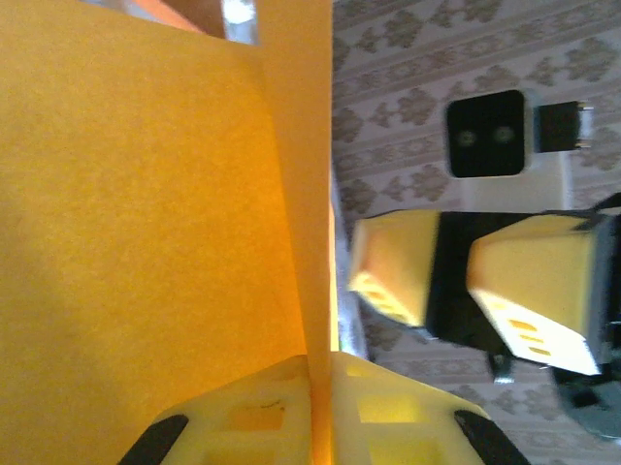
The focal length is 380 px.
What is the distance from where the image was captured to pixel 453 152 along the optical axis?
0.663 feet

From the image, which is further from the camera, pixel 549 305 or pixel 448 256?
pixel 448 256

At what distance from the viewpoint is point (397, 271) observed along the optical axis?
0.161 meters

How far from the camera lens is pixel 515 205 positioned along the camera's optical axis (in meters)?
0.188

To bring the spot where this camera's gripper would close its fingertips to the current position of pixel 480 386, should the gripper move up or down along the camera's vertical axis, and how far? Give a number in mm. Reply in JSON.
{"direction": "down", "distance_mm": 244}

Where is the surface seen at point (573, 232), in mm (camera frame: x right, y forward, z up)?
(81, 116, 0)

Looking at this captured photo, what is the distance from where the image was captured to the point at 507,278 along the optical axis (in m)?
0.113

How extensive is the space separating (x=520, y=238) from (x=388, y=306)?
67mm

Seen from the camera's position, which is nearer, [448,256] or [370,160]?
[448,256]

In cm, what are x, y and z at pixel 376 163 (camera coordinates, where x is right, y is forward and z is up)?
(12.0, 72.3, 13.4)

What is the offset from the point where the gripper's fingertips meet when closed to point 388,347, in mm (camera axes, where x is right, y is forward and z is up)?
(148, 664, -195)

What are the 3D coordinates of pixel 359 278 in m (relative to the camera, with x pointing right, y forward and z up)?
(0.018, 0.151, -0.018)

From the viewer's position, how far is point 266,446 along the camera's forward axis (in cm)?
5.8

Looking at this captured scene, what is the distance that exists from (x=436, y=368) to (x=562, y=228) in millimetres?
675

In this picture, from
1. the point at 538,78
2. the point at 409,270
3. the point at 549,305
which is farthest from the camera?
the point at 538,78

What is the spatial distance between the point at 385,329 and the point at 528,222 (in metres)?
0.652

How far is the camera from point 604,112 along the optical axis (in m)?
0.577

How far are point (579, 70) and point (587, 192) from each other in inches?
7.54

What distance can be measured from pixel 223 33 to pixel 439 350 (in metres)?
0.638

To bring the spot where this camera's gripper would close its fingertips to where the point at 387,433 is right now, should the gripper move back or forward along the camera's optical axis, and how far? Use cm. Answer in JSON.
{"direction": "back", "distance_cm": 3.5}

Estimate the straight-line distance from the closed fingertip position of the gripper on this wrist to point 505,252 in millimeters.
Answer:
67

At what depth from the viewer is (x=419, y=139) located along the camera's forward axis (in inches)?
27.15

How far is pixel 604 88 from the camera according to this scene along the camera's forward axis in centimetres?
57.4

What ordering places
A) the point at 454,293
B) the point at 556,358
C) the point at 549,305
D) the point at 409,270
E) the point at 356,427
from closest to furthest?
the point at 356,427
the point at 549,305
the point at 556,358
the point at 409,270
the point at 454,293

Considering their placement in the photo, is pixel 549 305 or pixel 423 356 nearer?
pixel 549 305

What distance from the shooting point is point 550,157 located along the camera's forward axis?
0.581 ft

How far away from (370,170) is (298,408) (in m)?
0.689
